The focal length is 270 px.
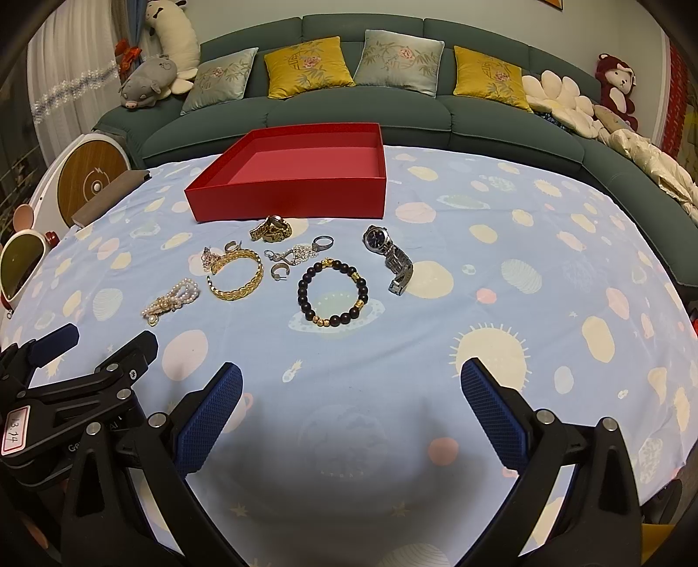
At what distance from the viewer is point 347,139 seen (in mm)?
436

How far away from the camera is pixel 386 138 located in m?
0.884

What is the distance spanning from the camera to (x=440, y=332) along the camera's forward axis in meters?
0.193

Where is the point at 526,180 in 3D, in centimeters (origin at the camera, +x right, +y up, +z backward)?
(32.1, 18.5, -38.2)

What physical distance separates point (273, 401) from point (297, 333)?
2.18 inches

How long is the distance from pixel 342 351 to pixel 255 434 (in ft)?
0.276

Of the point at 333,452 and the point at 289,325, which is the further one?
the point at 289,325

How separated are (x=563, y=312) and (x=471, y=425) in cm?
15.1

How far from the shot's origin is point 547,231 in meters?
0.279

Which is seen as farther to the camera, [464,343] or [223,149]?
[223,149]

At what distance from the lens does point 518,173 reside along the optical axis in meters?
0.401

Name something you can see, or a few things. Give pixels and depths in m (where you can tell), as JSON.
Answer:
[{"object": "gold bangle", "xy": [237, 274]}, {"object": "empty red box", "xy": [288, 196], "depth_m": 0.275}, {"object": "pearl bracelet", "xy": [171, 302]}, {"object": "dark bead bracelet", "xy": [334, 293]}, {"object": "ring", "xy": [323, 241]}, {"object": "silver watch", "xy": [389, 256], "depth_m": 0.245}]

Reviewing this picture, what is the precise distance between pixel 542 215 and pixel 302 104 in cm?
95.2

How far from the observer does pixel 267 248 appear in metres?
0.266

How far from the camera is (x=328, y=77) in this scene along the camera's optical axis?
39.67 inches

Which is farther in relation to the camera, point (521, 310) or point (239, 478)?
point (521, 310)

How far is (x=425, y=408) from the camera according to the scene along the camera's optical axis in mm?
154

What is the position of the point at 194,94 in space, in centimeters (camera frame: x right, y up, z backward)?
(-86.1, 104.6, -103.0)
